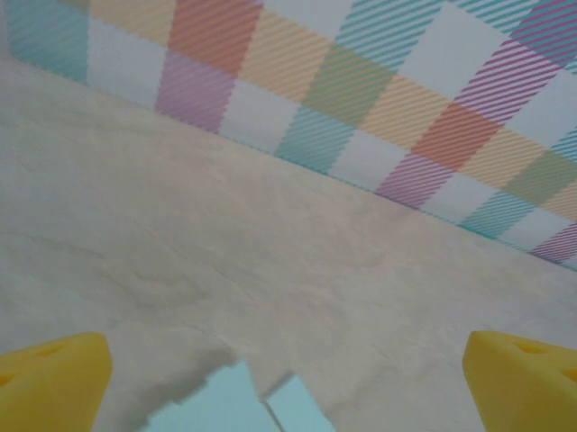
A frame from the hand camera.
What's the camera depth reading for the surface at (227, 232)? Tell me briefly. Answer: Around 38.4 cm.
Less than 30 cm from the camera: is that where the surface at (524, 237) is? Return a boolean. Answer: False
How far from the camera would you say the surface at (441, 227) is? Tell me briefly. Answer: Close to 56.8 cm.
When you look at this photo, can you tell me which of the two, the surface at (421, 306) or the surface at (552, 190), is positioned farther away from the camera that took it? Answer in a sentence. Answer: That would be the surface at (552, 190).
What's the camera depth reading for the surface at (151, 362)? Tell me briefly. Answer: About 27.3 cm from the camera.
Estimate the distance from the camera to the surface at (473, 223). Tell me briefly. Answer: Looks like 61.5 cm.
